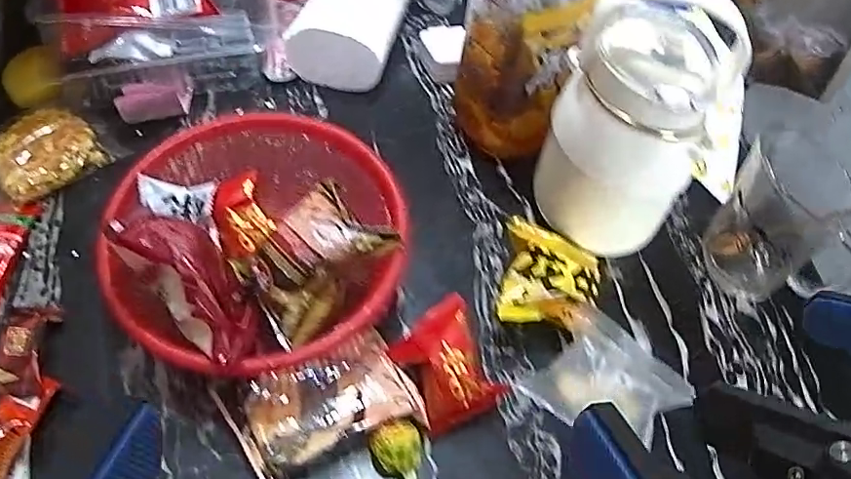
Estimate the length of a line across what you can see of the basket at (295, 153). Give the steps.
Actual size ≈ 17.8 cm
Opposite edges: (100, 283), (404, 202)
Size in pixels = √((404 - 100)² + (283 - 202)²) = 315 px
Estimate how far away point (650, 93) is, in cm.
28.5
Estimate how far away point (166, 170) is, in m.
0.367
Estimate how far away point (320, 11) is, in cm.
46.1
